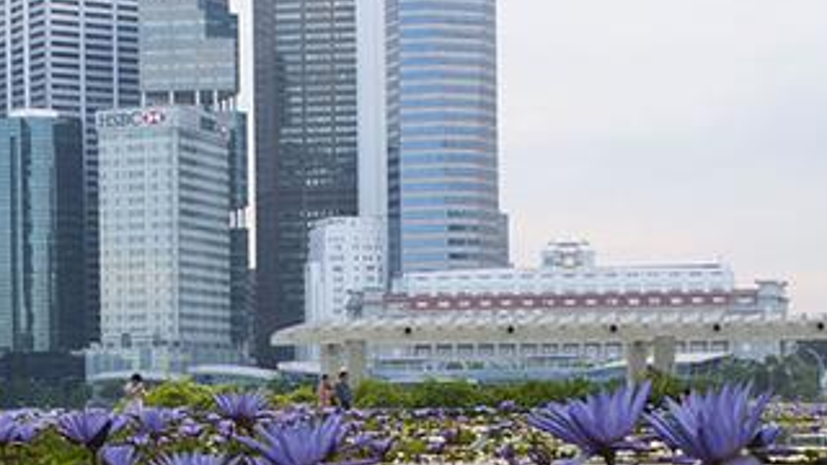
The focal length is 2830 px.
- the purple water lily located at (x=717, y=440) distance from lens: 275.2 centimeters.
